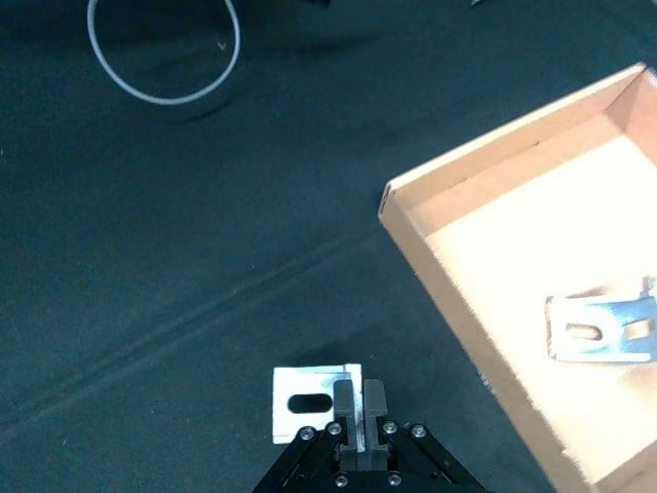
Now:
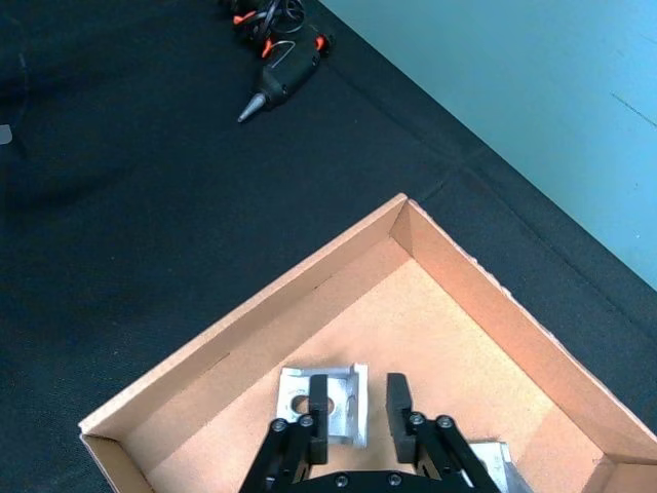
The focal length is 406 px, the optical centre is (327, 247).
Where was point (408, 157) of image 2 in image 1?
[624, 50]
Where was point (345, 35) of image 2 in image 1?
out of view
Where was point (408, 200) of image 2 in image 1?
[644, 70]
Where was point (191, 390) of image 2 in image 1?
[435, 199]
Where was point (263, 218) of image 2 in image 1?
[489, 85]
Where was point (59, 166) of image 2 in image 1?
[325, 25]
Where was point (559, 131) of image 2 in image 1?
out of view
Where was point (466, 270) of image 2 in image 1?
out of view
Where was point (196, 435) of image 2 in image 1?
[439, 231]
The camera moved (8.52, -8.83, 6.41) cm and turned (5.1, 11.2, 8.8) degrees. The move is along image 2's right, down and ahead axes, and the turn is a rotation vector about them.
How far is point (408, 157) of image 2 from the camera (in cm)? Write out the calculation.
Same point in image 1: (624, 50)
Lens distortion: small
With the camera's turn undone = (624, 50) rotated by (-5.1, -11.2, -8.8) degrees = (483, 79)
Shift in y = 79 - 157 = -78 px
Pixels from centre = 79 - 247 = -168 px
Depth = (focal length · move down - pixels from centre · move ahead) / shift = (406 · (-8.83) - (-168) · 6.41) / (-78) = (-3584.98 - (-1076.88)) / (-78) = -2508.1 / (-78) = 32.2 cm
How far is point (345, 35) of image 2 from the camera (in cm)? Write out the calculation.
Same point in image 1: out of view, so can't triangulate
Depth ≈ 37.0 cm
